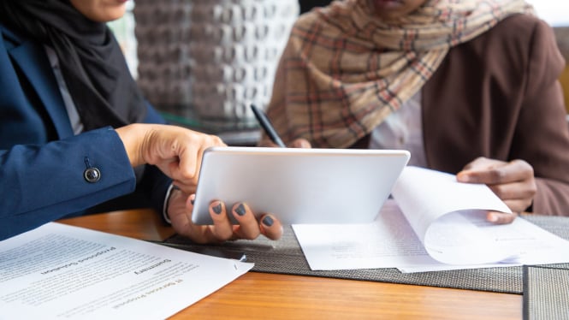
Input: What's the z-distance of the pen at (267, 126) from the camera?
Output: Around 1218mm.
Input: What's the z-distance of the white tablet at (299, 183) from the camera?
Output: Around 961mm.
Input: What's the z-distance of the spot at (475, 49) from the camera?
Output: Around 1444mm.
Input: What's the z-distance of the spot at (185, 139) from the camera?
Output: Around 992mm.
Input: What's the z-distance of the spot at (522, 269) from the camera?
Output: Around 933mm.
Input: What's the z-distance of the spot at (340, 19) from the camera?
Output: Around 1589mm.
